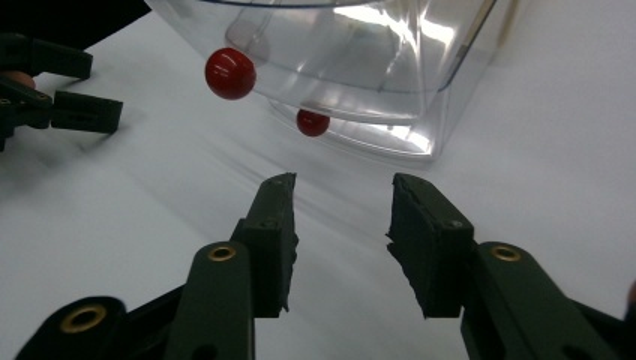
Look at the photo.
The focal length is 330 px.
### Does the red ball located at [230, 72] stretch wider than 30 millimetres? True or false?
false

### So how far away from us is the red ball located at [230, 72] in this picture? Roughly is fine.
Approximately 4 inches.

